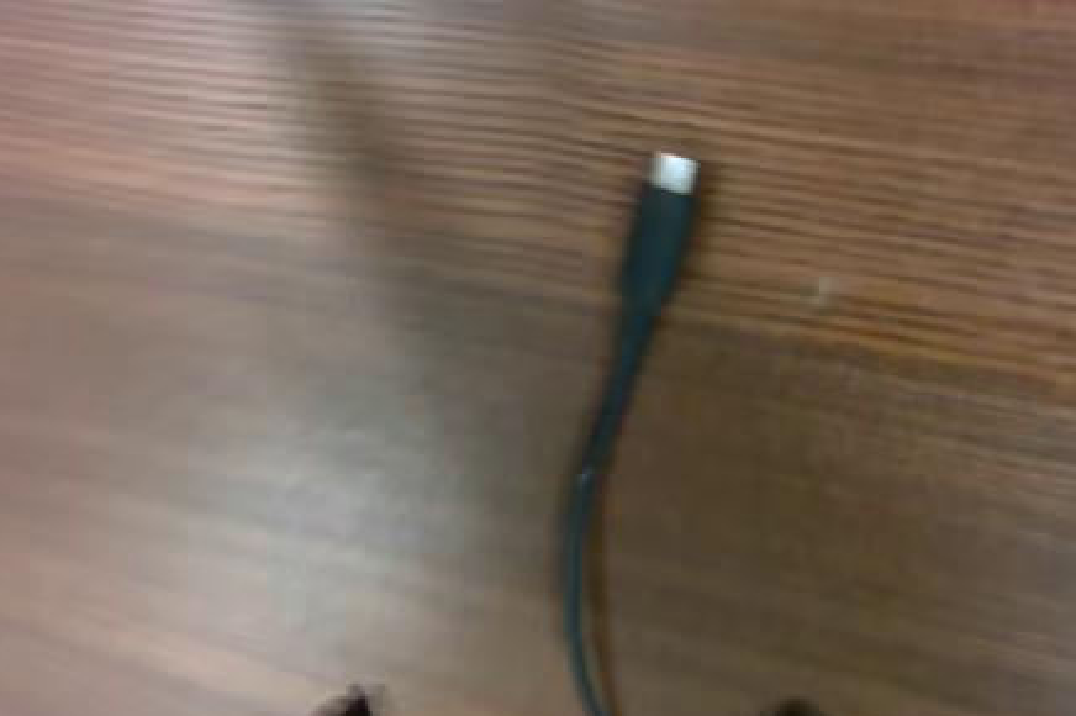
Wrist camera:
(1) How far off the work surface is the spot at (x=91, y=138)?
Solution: 0.0 in
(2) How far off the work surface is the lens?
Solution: 6.7 in
